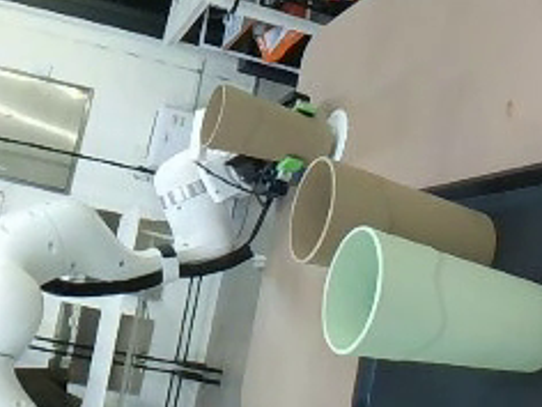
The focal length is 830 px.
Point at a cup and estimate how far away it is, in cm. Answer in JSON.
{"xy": [403, 302], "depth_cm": 51.1}
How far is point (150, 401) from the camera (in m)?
4.206
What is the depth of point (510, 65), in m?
0.696
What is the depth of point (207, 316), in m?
4.386
